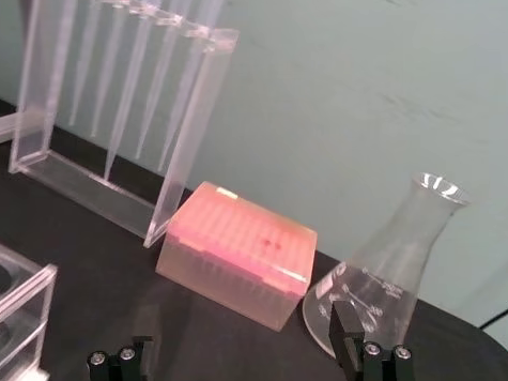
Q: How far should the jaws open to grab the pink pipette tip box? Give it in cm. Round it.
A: About 11cm.
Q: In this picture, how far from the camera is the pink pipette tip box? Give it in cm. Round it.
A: About 31cm.
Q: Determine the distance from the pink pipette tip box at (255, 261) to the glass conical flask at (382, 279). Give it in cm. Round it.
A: About 9cm.
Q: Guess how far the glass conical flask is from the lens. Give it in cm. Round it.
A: About 30cm.
